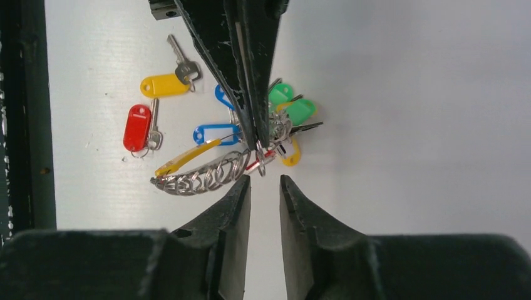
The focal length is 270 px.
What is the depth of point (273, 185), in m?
0.292
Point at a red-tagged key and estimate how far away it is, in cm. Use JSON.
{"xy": [139, 118], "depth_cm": 27.1}
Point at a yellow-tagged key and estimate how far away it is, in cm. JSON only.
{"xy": [161, 85], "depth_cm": 27.0}
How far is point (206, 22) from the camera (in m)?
0.111
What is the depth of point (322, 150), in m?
0.294
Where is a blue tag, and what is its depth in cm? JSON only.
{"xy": [209, 131], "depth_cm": 27.9}
